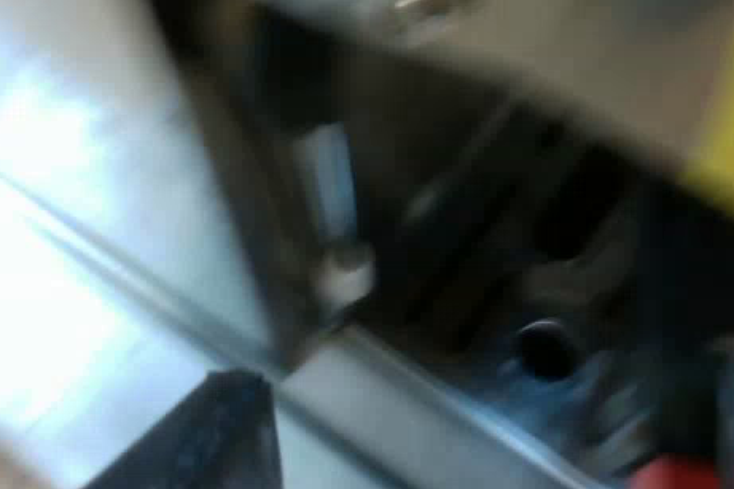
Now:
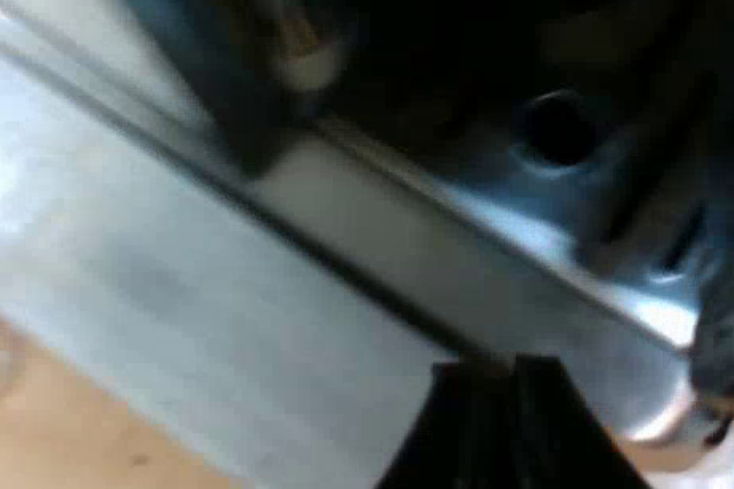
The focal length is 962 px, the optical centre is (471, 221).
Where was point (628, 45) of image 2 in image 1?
[602, 287]
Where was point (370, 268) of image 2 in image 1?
[384, 460]
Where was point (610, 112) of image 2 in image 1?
[589, 338]
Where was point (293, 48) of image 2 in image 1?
[349, 264]
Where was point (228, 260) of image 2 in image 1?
hidden
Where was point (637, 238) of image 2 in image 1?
[613, 443]
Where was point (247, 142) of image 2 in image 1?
[291, 344]
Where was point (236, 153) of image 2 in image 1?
[282, 352]
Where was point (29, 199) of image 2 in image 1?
[90, 387]
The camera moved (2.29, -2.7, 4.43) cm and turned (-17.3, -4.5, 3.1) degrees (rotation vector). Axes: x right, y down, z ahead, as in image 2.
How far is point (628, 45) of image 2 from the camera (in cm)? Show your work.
Same point in image 1: (602, 287)
Lens distortion: small
With the camera's turn undone = (602, 287) rotated by (17.3, 4.5, -3.1) degrees = (681, -19)
Shift in y = -19 - 45 = -64 px
Pixels from centre = -19 - 221 = -240 px
Depth = (focal length * move down - pixels from centre * move ahead) / shift = (962 * (-2.7) - (-240) * 4.43) / (-64) = (-2597.4 - (-1063.2)) / (-64) = -1534.2 / (-64) = 24.0 cm
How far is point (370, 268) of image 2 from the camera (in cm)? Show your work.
Same point in image 1: (384, 460)
Lens distortion: small
With the camera's turn undone = (384, 460) rotated by (17.3, 4.5, -3.1) degrees = (467, 167)
Shift in y = 167 - 268 = -101 px
Pixels from centre = 167 - 221 = -54 px
Depth = (focal length * move down - pixels from centre * move ahead) / shift = (962 * (-2.7) - (-54) * 4.43) / (-101) = (-2597.4 - (-239.22)) / (-101) = -2358.18 / (-101) = 23.3 cm
